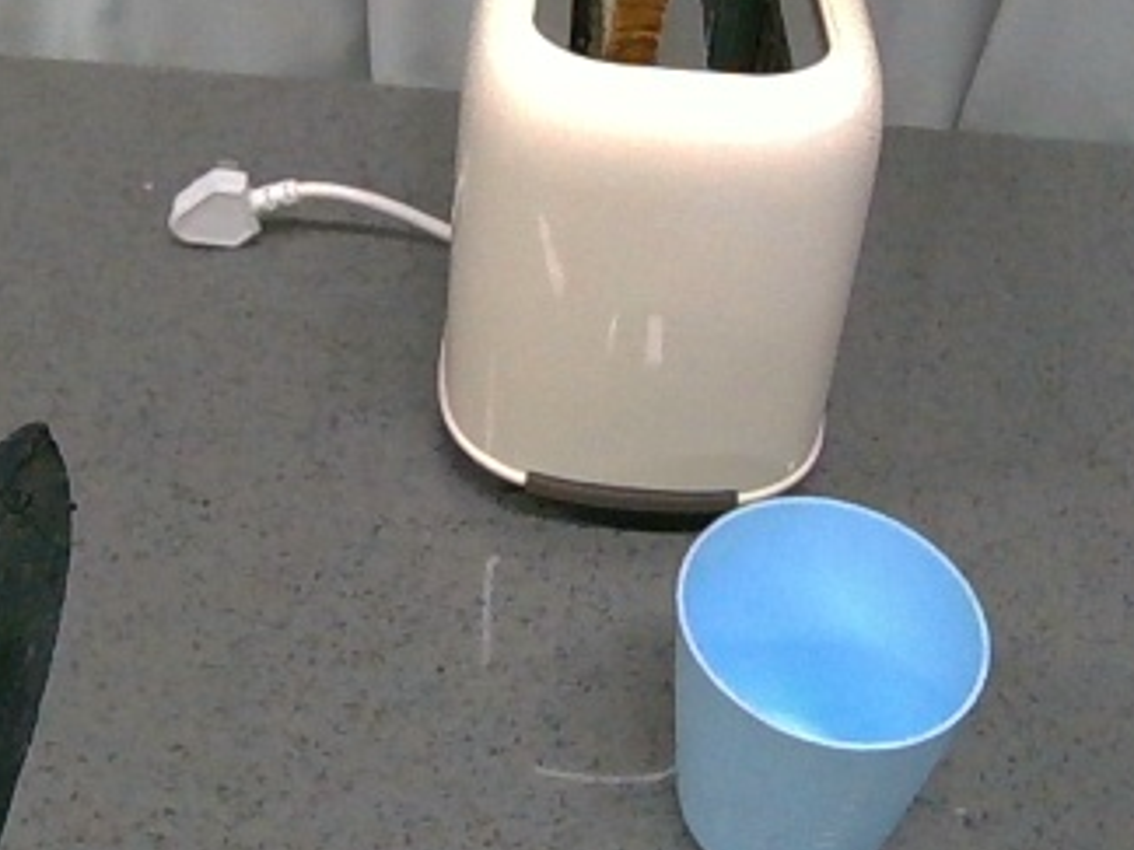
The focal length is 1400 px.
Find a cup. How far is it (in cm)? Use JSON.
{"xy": [831, 624], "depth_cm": 38.9}
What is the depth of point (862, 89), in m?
0.414
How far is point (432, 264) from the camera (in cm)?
60.0
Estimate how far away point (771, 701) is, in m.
0.396
